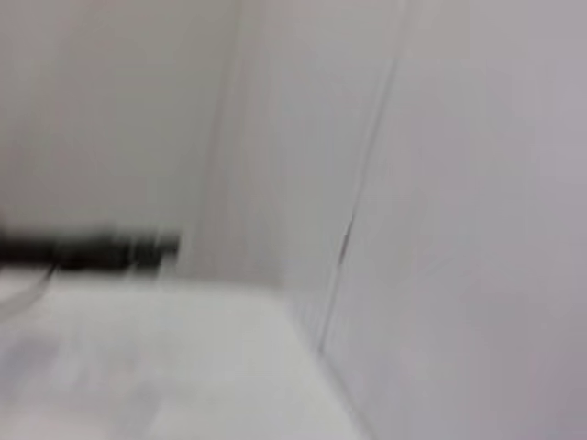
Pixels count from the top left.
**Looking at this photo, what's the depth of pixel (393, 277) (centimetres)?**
56.1 cm

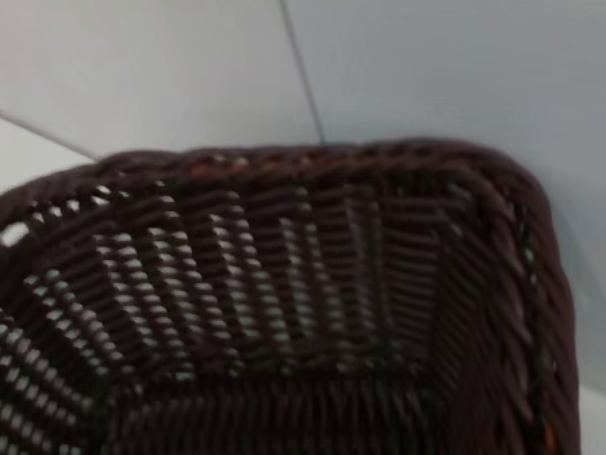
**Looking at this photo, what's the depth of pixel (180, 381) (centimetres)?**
40.8 cm

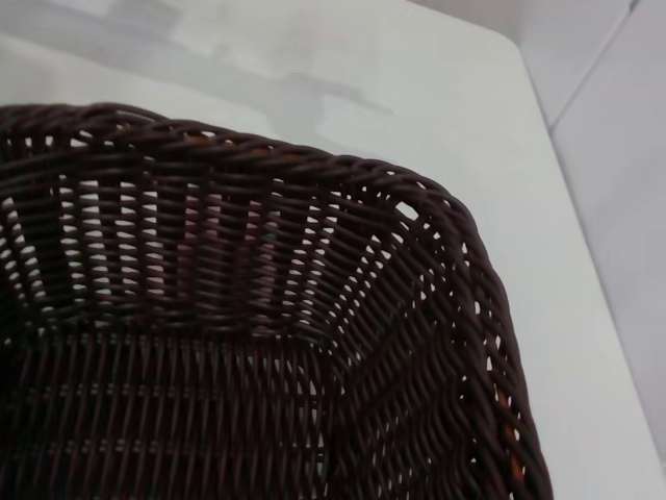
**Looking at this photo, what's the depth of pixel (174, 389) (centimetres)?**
29.0 cm

